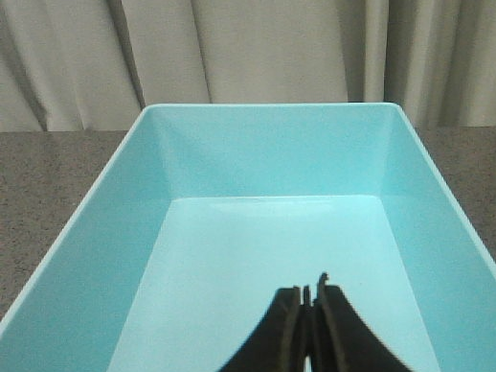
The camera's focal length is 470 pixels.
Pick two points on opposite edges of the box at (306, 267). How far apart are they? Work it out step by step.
Actual size ≈ 23.9 cm
Endpoints: (23, 289), (487, 253)
Size in the image = √((487 − 23)² + (289 − 253)²) = 465 px
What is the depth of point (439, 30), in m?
0.62
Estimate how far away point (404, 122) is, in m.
0.41
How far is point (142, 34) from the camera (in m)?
0.56
